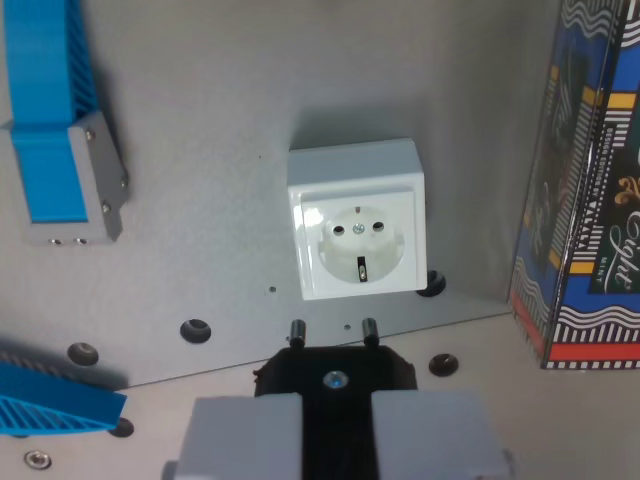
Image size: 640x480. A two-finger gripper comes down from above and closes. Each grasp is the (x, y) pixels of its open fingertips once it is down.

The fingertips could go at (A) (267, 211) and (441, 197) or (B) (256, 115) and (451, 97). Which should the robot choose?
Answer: A

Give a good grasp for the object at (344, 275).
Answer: [[272, 222], [437, 205]]

